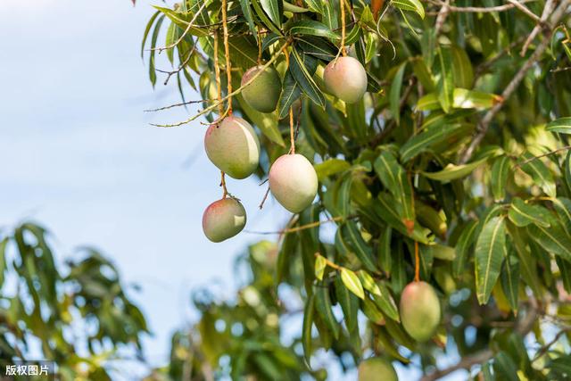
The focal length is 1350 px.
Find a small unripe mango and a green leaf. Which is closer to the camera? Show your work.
Small unripe mango: pixel (233, 146), depth ~ 185.7 cm
Green leaf: pixel (489, 257), depth ~ 249.6 cm
Comparison: 185.7 < 249.6
Closer to the camera: small unripe mango
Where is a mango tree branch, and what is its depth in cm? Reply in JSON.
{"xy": [231, 94], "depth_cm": 183.8}
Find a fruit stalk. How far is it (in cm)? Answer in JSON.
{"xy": [218, 78], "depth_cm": 186.8}
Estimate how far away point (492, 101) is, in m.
2.816
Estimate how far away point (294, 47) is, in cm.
198.1
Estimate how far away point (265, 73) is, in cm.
193.4
